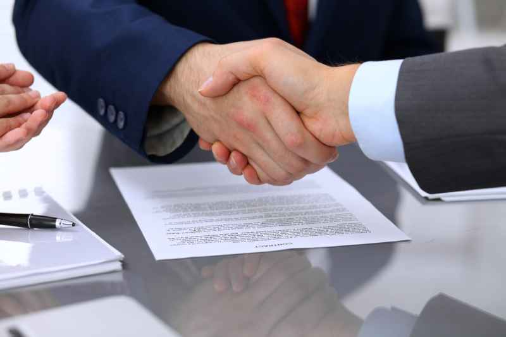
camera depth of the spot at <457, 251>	33 in
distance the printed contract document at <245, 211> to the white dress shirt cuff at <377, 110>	6 in
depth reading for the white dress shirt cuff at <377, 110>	34 in
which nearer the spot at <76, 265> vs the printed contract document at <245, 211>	the spot at <76, 265>
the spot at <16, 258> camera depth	31 in
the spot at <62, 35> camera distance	42 in
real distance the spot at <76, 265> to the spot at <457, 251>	12 in
